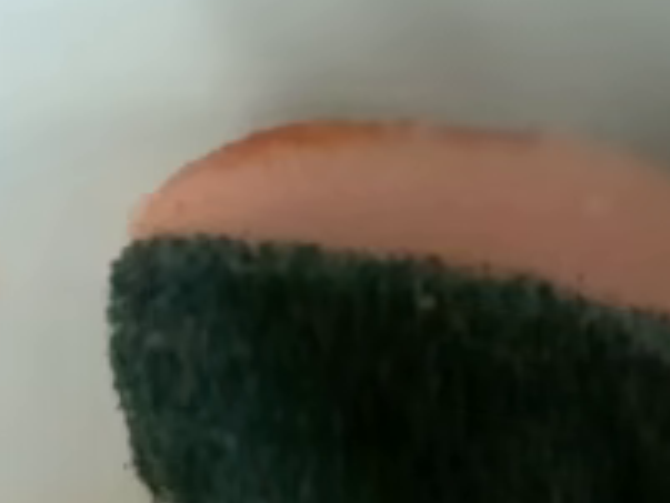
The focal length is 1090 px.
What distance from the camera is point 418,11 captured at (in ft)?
0.292

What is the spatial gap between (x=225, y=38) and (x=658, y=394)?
44 mm

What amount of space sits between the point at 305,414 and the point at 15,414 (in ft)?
0.105

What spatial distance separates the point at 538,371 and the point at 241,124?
34 mm

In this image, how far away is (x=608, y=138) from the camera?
0.305ft

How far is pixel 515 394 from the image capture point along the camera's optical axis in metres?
0.069

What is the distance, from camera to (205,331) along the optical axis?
0.073 m

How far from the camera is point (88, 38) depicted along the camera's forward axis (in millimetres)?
87

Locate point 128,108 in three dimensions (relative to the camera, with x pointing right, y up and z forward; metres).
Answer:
(-0.016, 0.011, 0.089)

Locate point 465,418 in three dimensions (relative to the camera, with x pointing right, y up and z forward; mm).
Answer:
(9, -11, 70)

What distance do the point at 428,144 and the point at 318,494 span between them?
3.0 cm

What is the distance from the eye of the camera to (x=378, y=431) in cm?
7.0

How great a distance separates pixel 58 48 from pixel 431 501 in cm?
4.6

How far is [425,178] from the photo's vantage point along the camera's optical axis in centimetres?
8.2

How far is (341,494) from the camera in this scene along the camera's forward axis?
71 mm

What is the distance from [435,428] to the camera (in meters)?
0.070

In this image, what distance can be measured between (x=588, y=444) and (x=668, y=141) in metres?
0.036

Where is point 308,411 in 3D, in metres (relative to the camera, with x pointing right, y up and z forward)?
(-0.002, -0.010, 0.071)
